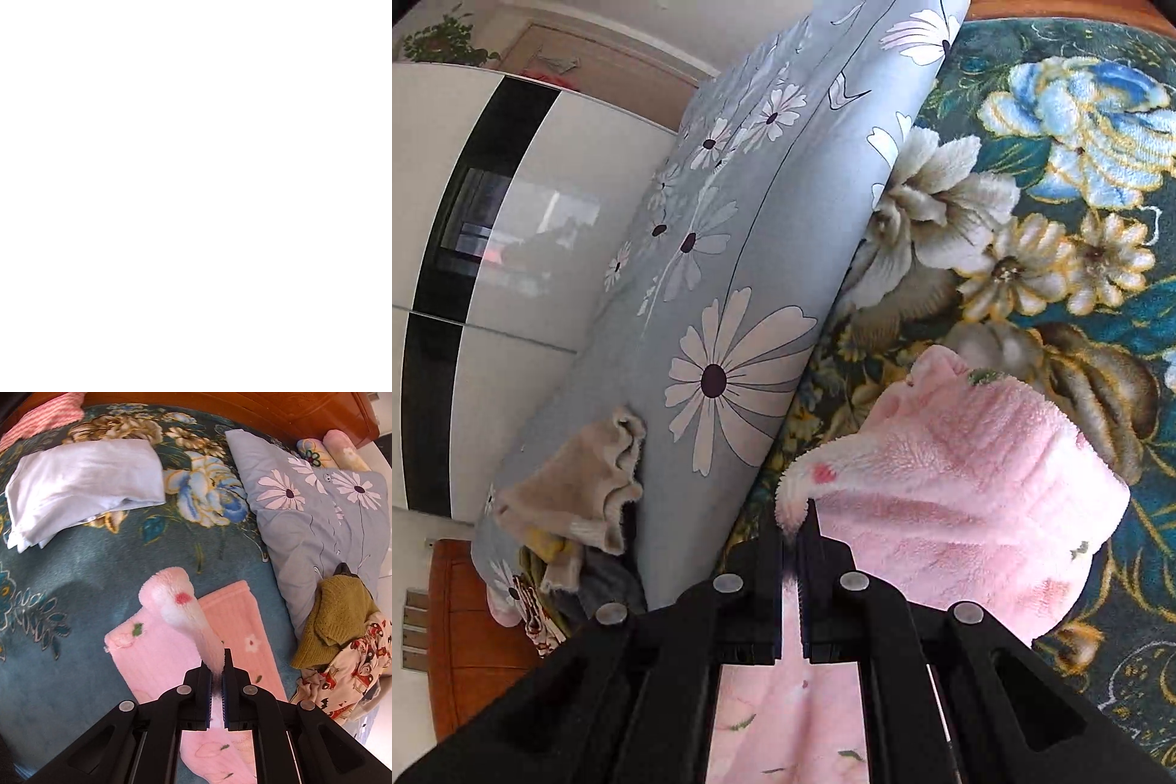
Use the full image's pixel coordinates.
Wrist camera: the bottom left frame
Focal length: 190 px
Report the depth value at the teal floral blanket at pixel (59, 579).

19.0 cm.

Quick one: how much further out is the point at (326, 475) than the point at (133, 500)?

23.5 cm.

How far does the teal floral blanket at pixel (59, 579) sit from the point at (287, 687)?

45.4 cm.

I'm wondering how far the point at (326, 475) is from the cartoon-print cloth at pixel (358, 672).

66.1 cm.

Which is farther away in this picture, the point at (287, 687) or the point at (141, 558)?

The point at (287, 687).

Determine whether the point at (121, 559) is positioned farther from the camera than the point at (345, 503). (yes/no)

No.

